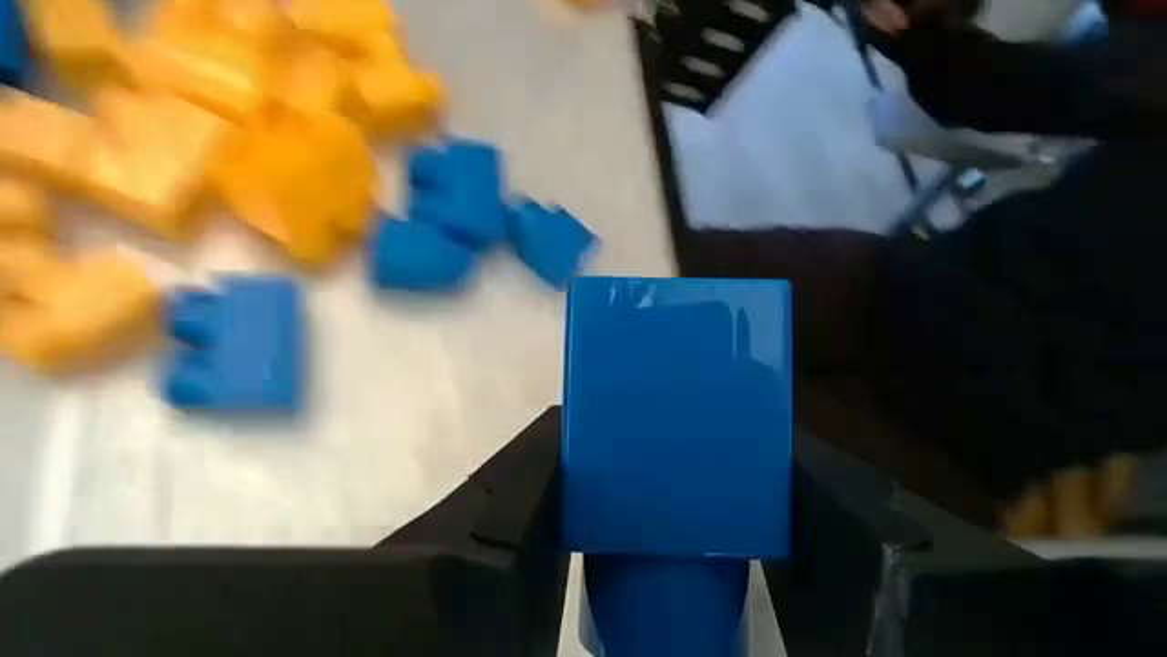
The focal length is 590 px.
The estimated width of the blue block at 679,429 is 3.4 centimetres.
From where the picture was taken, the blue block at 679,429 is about 8.8 centimetres away.
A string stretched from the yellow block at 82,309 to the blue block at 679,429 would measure 28.8 centimetres.
